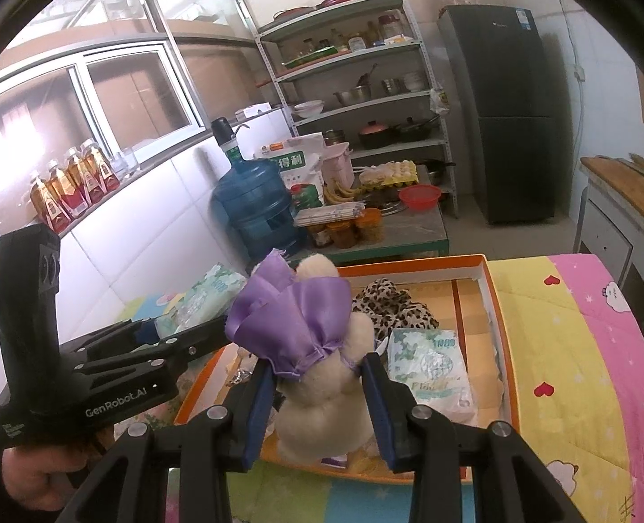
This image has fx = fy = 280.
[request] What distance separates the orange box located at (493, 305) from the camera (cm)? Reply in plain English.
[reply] The camera is separated from the orange box located at (493, 305) by 22.3 cm.
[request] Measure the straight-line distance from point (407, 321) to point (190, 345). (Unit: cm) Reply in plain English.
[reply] As the crow flies, point (407, 321) to point (190, 345) is 17.9 cm.
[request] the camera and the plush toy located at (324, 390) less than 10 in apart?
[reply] yes
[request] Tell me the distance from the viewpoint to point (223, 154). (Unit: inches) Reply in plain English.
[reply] The distance between the lens and point (223, 154) is 42.7 in.
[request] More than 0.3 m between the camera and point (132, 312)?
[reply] yes
